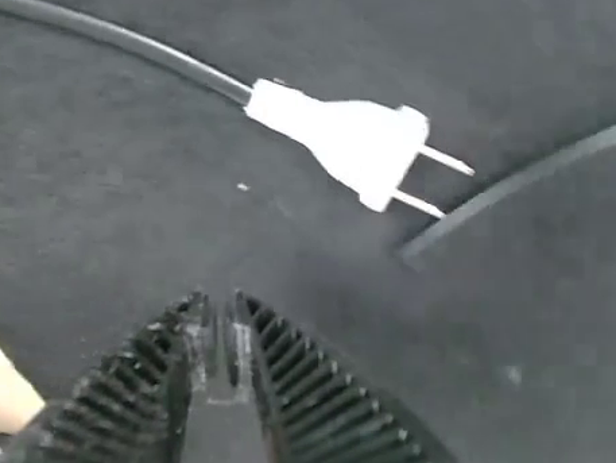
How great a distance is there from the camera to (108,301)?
0.165 meters

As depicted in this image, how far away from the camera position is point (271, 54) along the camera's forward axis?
0.462ft

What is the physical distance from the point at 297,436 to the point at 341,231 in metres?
0.077

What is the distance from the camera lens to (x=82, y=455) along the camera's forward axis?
8.5 cm

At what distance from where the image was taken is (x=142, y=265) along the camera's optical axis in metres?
0.162

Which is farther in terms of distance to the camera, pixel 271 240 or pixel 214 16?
pixel 271 240

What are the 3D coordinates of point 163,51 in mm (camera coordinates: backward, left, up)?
(-138, 33, 41)

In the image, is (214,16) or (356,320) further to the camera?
(356,320)

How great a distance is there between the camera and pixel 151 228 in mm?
158

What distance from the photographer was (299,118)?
14.1cm

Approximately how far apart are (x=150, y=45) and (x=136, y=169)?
0.101 ft

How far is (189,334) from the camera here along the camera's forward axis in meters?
0.119

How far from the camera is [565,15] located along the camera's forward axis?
5.65 inches

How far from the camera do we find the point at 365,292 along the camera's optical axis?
17.1 centimetres

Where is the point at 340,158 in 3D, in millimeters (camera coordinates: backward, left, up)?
(-143, -7, 17)

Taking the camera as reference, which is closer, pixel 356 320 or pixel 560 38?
pixel 560 38

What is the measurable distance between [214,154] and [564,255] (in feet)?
0.321

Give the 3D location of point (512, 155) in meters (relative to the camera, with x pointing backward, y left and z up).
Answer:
(-0.158, -0.051, 0.019)

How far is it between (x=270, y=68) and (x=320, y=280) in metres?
0.059

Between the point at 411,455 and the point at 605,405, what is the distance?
0.135 metres

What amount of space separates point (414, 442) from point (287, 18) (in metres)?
0.094
